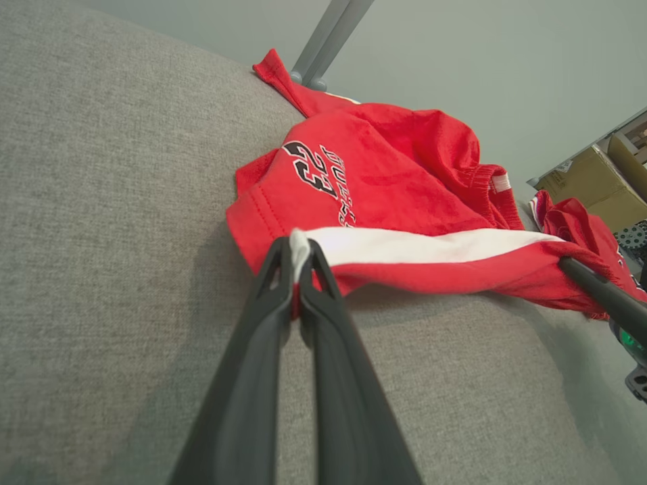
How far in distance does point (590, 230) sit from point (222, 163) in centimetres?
39.0

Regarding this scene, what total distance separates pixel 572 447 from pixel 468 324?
112 mm

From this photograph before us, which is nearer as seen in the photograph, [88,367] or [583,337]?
[88,367]

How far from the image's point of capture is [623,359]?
1.233ft

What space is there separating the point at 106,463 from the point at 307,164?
148mm

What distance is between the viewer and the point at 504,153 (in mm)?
896

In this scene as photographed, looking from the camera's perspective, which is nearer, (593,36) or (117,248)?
(117,248)

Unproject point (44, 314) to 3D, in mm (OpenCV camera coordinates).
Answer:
(-89, 23, 95)

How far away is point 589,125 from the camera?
2.893ft

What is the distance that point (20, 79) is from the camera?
12.8 cm

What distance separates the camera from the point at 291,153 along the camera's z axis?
6.74 inches

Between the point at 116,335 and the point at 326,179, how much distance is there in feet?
0.41

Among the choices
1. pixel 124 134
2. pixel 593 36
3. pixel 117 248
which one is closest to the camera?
pixel 117 248

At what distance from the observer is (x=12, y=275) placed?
94 millimetres

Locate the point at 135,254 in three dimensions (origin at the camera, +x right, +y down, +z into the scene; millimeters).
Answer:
(-73, 5, 121)

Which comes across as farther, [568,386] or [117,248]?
[568,386]

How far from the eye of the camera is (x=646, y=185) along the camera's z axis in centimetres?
107.2

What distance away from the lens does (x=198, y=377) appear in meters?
0.12

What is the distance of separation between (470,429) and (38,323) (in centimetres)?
20.4

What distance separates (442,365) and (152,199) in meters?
0.18

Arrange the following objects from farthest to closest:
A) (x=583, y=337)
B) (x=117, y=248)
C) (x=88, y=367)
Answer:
(x=583, y=337), (x=117, y=248), (x=88, y=367)

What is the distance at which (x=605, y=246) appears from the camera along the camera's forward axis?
38.8 centimetres

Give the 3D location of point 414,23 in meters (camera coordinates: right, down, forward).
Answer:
(0.148, -0.357, 0.538)
